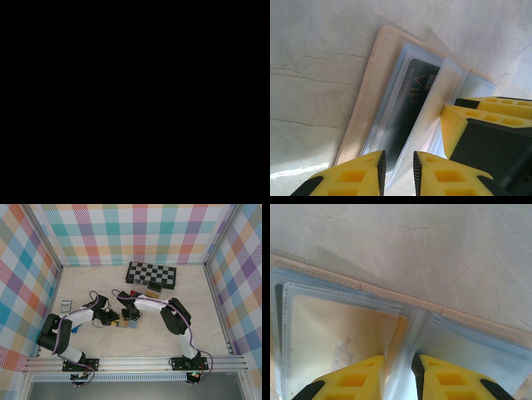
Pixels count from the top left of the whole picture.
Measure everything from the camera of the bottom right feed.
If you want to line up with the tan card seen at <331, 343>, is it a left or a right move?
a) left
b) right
a)
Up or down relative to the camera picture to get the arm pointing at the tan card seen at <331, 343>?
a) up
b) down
a)
